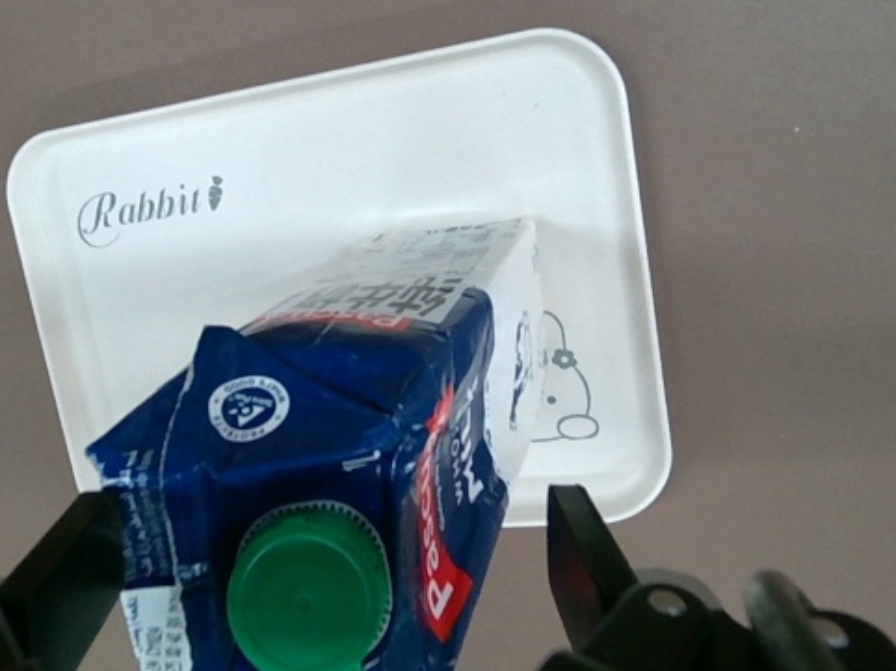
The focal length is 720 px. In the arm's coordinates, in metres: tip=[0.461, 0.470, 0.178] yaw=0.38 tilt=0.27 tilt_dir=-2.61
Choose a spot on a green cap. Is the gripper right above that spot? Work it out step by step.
Green cap: pixel (311, 586)
Where the gripper would land: (336, 499)
Gap right in the picture ≈ 0.007 m (measured parallel to the ground, though from here the point appears left of the landing spot)
Gap up in the picture ≈ 0.005 m (measured parallel to the ground, though from here the point appears below the landing spot)
Picture right, in the arm's axes = (cos(yaw), sin(yaw)) = (cos(0.38), sin(0.38)) = (0.929, 0.371)
Picture up, in the arm's axes = (-sin(yaw), cos(yaw)) = (-0.371, 0.929)
Move = gap right * picture right + gap up * picture up = 0.007 * (0.929, 0.371) + 0.005 * (-0.371, 0.929) = (0.005, 0.007) m
Target = tip + move = (0.461, 0.470) + (0.005, 0.007) = (0.466, 0.477) m
Length of the move = sqrt(0.005^2 + 0.007^2) = 0.009 m
Lined up (within 0.02 m)? 0.009 < 0.02, so yes
